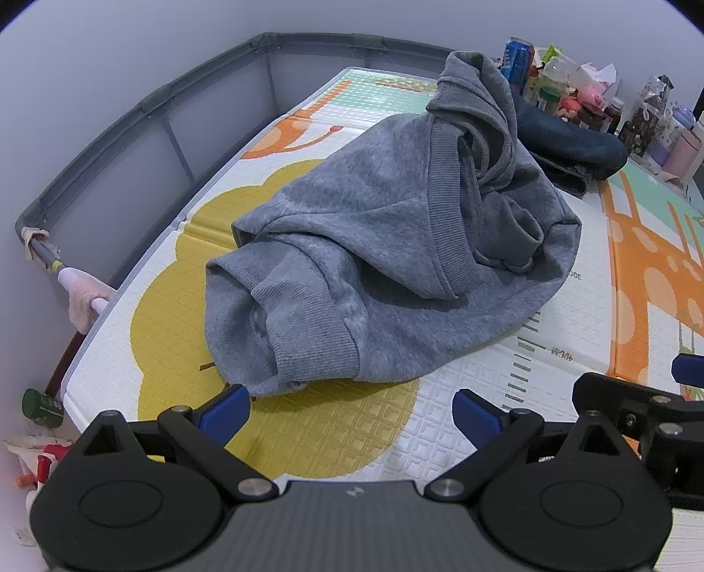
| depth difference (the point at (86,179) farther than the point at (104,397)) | 54.3 cm |
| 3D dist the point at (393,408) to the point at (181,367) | 20.8 cm |
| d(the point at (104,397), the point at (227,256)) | 21.1 cm |
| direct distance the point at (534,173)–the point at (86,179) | 130.5 cm |
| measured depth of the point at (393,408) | 26.9 cm |
